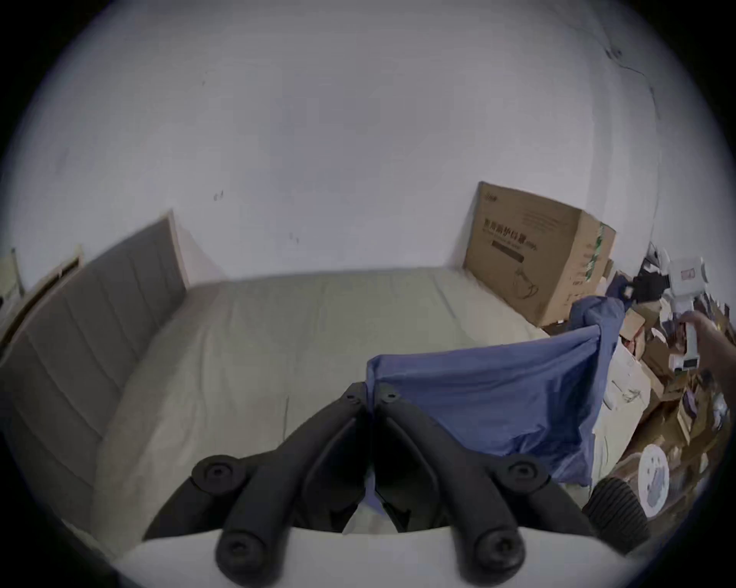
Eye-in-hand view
Which is farther out, the spot at pixel (464,269) or the spot at pixel (326,240)? Tell me briefly.
=> Looks like the spot at pixel (464,269).
Looking at this photo, what's the depth of the spot at pixel (263,338)? [cm] A rough figure will do. Answer in a sentence.
=> Its depth is about 60 cm.
Is the spot at pixel (404,412) set back farther from the camera than the spot at pixel (403,138)?
=> no
The spot at pixel (464,269) to the spot at pixel (263,338), how far? [cm] A rough figure will do. Answer in a sentence.
=> My estimate is 106 cm.
Could you tell me how far apart the spot at pixel (201,161) and the spot at pixel (400,173) really are? [cm] A rough figure will do. Tell me briefly.
=> Estimated: 89 cm.
